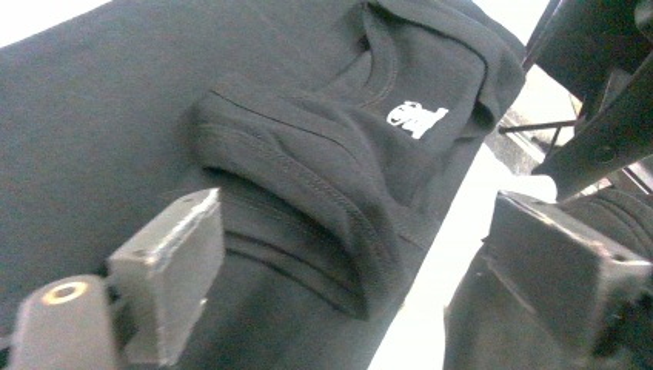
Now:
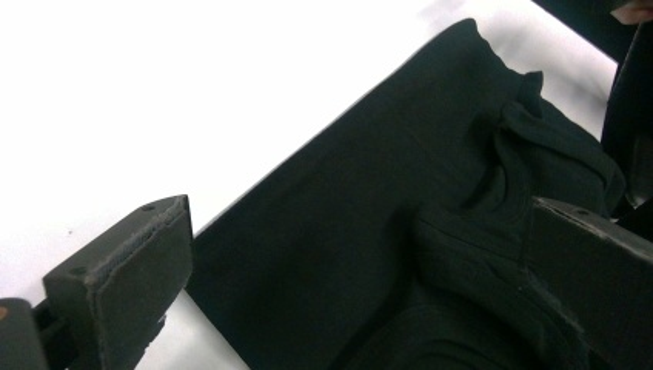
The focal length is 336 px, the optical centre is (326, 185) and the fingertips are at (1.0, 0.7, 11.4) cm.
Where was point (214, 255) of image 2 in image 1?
out of view
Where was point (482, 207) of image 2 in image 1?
[325, 90]
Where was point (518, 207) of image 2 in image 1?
[375, 93]
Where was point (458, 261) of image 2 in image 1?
[234, 131]
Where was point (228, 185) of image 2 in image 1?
out of view
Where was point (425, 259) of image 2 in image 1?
[200, 133]
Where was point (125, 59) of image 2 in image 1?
out of view
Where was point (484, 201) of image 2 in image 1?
[332, 84]
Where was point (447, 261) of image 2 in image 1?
[220, 131]
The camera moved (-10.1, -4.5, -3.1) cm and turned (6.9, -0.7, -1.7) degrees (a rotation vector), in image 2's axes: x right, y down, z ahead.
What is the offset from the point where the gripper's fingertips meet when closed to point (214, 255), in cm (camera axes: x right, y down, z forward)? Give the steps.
Match in image 1: out of view, so can't triangulate
Depth by eye ~ 16.4 cm
Right of the camera = (x - centre x) * depth / focal length = (214 - 326) * 16.4 / 336 = -5.5 cm
Down from the camera = (y - centre y) * depth / focal length = (255 - 185) * 16.4 / 336 = 3.4 cm
Offset = (right, down, depth) - fingertips = (-5.5, 3.4, 16.4) - (1.0, 0.7, 11.4) = (-6.5, 2.7, 5.0) cm
Would closing now pinch that exact spot? no
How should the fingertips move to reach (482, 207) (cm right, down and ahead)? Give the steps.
Match in image 1: (325, 90)
Lens distortion: small
Corrected for the turn = (325, 90) rotated by (-6.9, 0.7, 1.7) degrees = (331, 133)
Shift in x = 331 - 482 = -151 px
Pixels from centre = 331 - 326 = 5 px
Depth = (focal length * move right - pixels from centre * move ahead) / shift = (336 * (-10.1) - 5 * (-3.1)) / (-151) = (-3393.6 - (-15.5)) / (-151) = -3378.1 / (-151) = 22.4 cm
Right of the camera ~ 10.5 cm
Down from the camera ~ 1.5 cm
Offset = (right, down, depth) - fingertips = (10.5, 1.5, 22.4) - (1.0, 0.7, 11.4) = (9.5, 0.8, 11.0) cm
Would closing now pinch that exact spot? no
